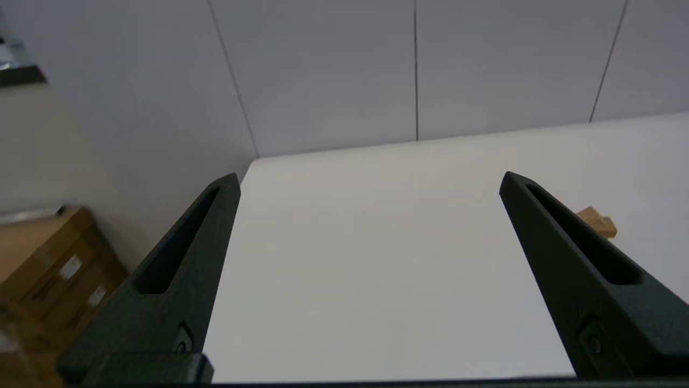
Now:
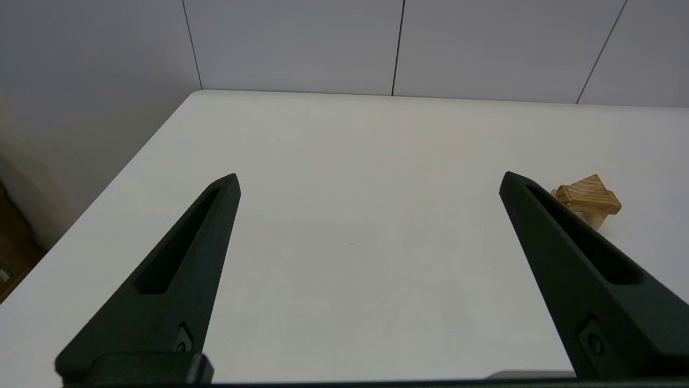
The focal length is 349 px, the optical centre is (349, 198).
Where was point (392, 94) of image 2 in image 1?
[417, 138]
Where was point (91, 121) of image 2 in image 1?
[174, 190]
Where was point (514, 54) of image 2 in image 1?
[521, 89]
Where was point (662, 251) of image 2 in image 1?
[662, 263]
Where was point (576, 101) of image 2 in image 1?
[589, 120]
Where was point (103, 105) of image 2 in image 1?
[183, 176]
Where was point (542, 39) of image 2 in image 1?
[545, 73]
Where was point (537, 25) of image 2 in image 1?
[538, 63]
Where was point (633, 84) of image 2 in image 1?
[643, 96]
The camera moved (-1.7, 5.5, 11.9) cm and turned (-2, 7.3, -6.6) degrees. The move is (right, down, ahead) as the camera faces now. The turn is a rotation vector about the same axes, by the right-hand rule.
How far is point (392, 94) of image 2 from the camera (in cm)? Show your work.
In image 1: (417, 138)
Lens distortion: small
With the camera's turn undone = (417, 138) rotated by (2, -7.3, 6.6) degrees = (379, 132)
Parallax in y = 132 − 94 = 38 px
Pixels from centre = 132 − 198 = -66 px
Depth = (focal length × move down − pixels from centre × move ahead) / parallax = (349 × 5.5 − (-66) × 11.9) / 38 = (1919.5 − (-785.4)) / 38 = 2704.9 / 38 = 71.2 cm
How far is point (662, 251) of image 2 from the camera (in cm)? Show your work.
In image 1: (662, 263)
Lens distortion: small
With the camera's turn undone = (662, 263) rotated by (2, -7.3, 6.6) degrees = (580, 274)
Parallax in x = 580 − 662 = -82 px
Pixels from centre = 580 − 349 = 231 px
Depth = (focal length × move right − pixels from centre × move ahead) / parallax = (349 × (-1.7) − 231 × 11.9) / (-82) = (-593.3 − 2748.9) / (-82) = -3342.2 / (-82) = 40.8 cm
